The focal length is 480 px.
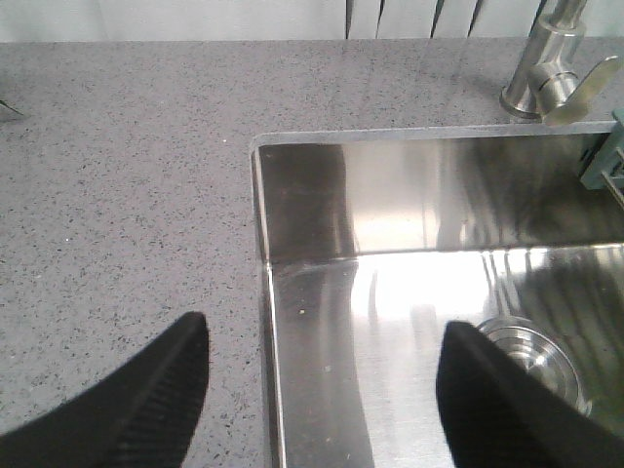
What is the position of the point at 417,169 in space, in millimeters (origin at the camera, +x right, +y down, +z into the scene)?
(125, -44, 504)

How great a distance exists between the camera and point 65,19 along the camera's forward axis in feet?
1.710

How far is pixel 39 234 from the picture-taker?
1.197 feet

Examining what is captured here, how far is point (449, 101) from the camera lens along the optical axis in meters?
0.502

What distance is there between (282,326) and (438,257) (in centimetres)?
21.6

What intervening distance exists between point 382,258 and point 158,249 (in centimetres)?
31.7

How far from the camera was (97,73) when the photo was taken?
50.1cm

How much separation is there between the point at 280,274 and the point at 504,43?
0.386 meters

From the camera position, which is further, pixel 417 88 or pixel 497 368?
pixel 417 88

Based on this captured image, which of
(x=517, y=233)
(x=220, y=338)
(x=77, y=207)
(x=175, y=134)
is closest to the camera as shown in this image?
(x=220, y=338)

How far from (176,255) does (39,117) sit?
21.5 cm

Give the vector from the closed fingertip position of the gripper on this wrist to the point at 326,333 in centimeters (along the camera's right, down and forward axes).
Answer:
(3.0, 10.5, 41.1)

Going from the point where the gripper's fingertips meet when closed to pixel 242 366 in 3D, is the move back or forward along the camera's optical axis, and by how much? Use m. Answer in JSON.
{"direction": "forward", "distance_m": 0.187}

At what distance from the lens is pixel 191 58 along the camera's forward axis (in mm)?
530

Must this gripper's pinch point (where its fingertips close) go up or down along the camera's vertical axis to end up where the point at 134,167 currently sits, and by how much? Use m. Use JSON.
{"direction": "up", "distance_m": 0.068}

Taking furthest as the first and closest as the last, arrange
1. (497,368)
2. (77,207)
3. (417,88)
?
(417,88)
(77,207)
(497,368)

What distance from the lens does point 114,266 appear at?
1.146 ft

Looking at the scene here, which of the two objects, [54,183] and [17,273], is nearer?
[17,273]

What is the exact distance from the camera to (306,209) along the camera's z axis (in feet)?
1.731

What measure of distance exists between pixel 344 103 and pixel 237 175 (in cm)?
14.8

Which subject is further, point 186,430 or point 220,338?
point 220,338

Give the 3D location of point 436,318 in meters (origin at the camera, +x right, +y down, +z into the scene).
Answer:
(0.158, 0.123, 0.553)

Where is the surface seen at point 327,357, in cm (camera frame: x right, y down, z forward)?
(3.1, 15.6, 51.4)

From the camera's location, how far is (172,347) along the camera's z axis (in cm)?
9.4

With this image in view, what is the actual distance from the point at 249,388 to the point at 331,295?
10.71 inches

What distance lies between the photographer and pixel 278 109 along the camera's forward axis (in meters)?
0.479

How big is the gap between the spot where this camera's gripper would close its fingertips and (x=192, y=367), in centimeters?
3.0
